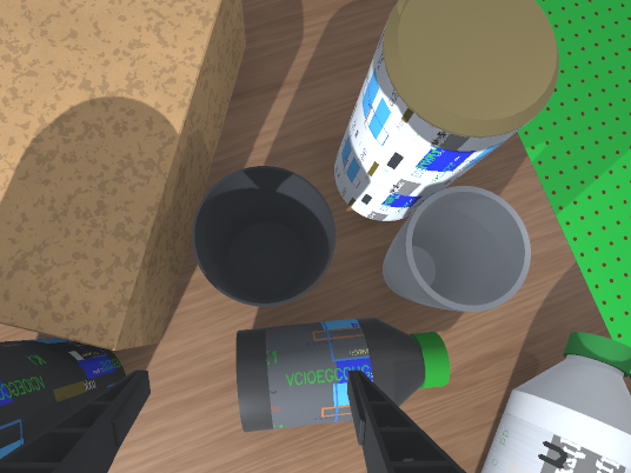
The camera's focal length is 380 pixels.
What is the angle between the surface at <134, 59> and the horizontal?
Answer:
0°
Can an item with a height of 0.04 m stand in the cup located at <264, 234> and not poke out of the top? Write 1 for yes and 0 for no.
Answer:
1
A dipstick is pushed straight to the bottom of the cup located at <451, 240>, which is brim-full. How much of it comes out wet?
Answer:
0.07 m
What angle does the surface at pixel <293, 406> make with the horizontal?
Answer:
27°
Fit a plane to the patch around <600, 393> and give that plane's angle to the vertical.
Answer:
49°
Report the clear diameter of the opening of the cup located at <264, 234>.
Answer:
0.06 m
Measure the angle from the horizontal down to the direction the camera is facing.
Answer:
76°
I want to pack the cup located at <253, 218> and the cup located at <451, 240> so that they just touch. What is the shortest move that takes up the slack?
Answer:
0.03 m
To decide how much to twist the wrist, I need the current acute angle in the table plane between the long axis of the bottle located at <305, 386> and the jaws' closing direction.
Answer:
6°
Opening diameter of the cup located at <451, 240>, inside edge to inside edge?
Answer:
0.05 m
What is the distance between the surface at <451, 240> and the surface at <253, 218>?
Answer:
0.12 m
